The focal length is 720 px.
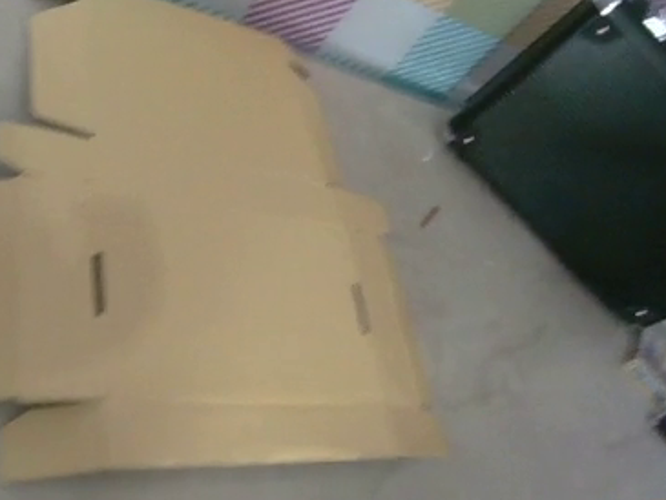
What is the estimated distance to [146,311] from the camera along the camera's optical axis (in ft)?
1.386

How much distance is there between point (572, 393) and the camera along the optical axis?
679 mm

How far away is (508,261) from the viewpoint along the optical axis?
718 mm

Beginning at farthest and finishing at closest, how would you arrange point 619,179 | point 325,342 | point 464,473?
point 619,179 → point 464,473 → point 325,342

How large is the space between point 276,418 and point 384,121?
1.211 feet

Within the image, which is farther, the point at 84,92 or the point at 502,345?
the point at 502,345

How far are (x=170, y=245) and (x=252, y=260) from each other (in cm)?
6.1

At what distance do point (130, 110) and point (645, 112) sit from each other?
0.428 m

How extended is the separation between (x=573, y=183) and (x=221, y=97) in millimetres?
344

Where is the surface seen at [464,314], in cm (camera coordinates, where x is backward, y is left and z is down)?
(-64.3, -11.5, 5.7)

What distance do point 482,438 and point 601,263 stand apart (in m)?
0.258

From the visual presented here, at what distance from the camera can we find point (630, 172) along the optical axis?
67.0cm

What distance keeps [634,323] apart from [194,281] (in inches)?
20.24

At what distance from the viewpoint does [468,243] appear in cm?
69.6

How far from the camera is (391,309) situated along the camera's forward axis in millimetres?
547

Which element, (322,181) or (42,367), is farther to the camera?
(322,181)

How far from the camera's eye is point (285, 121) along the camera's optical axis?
60.3 centimetres

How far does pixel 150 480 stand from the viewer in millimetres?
405

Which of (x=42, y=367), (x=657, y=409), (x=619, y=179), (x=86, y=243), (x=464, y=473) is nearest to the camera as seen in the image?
(x=42, y=367)

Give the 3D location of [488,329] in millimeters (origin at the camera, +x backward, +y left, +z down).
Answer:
(-651, -137, 71)

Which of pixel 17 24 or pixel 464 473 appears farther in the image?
pixel 464 473

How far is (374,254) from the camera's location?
572 mm

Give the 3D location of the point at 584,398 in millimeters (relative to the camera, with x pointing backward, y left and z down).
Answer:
(-685, -234, 139)
